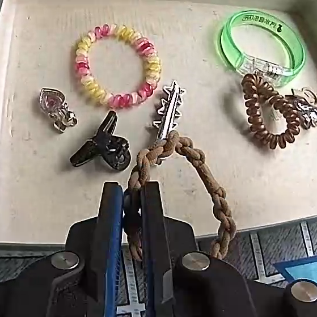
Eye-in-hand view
Input: how far is the small heart charm at pixel (53, 104) from the surface at (96, 299) in real life
[m]
Output: About 0.178m.
Input: For this image, determine the depth of the silver star clip at pixel (169, 107). [m]
Output: About 0.242m.
Input: Depth order question: does the small heart charm at pixel (53, 104) come after the surface at (96, 299) going away from the camera?
Output: yes
Input: How far away from the viewer does the surface at (91, 270) sit? [m]
Output: Estimated at 0.078m.
Input: depth check: the surface at (288, 46) beyond the surface at (173, 272)?
Output: yes
Input: How much depth separates the surface at (261, 269) from the surface at (177, 74)? [m]
Output: Around 0.036m deeper.
Input: Camera-to-surface at (281, 82) range? [m]
Output: Roughly 0.269m.
